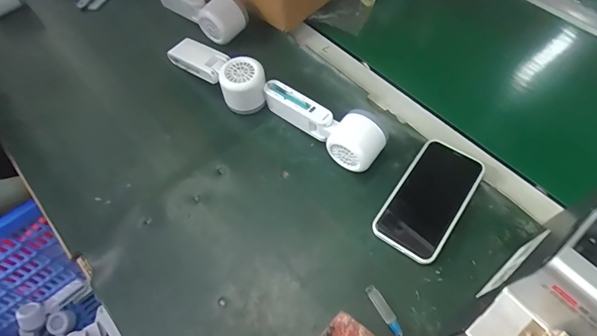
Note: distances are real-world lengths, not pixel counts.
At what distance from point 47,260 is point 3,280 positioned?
0.309ft

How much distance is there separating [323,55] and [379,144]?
199mm

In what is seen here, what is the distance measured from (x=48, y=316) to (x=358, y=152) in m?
1.04

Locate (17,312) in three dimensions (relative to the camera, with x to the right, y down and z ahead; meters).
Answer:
(-0.732, 0.376, 1.013)

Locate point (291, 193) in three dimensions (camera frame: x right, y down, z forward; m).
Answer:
(-0.008, 0.031, 0.460)

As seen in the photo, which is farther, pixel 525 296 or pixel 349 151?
pixel 349 151

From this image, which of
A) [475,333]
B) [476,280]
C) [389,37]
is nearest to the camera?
[475,333]

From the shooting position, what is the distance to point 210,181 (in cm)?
47.3

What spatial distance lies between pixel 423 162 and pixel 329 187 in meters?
0.12

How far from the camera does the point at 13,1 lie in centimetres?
65.3

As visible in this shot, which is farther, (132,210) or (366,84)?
(366,84)

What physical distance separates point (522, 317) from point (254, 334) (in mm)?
240

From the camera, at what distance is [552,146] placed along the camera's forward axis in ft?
2.23

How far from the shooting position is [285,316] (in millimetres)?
390

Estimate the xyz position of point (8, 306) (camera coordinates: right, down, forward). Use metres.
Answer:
(-0.744, 0.356, 0.997)

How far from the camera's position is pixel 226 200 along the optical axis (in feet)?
1.51

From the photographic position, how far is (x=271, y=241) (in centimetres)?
43.3

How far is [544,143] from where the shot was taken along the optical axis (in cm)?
68.8

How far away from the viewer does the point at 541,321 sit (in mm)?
309

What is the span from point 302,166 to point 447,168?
0.563ft

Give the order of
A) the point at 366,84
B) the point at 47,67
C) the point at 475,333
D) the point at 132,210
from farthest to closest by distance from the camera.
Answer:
the point at 47,67, the point at 366,84, the point at 132,210, the point at 475,333

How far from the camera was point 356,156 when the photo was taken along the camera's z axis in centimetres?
44.7

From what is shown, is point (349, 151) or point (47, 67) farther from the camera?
point (47, 67)
